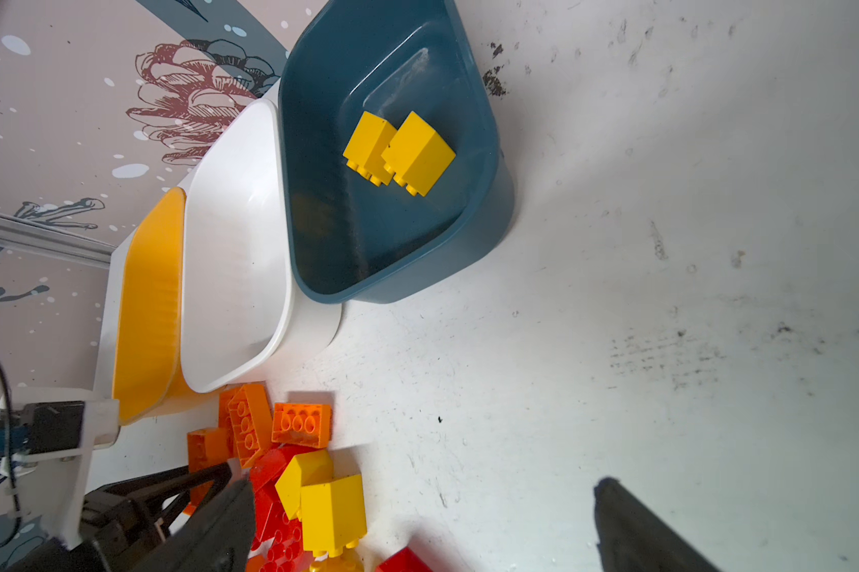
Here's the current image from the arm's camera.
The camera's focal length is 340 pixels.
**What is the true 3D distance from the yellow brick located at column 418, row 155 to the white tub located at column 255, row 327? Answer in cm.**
About 25.2cm.

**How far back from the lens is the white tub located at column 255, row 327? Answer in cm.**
About 37.1cm.

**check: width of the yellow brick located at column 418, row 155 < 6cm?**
Yes.

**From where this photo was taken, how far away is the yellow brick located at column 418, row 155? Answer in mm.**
About 243mm.

